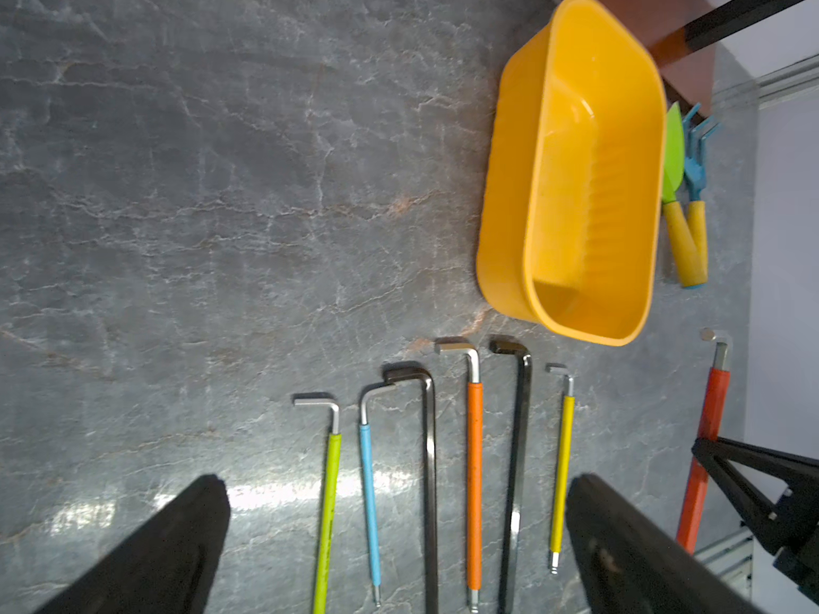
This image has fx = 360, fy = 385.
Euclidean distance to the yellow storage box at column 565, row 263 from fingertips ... 32.0 centimetres
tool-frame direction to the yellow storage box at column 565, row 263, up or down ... down
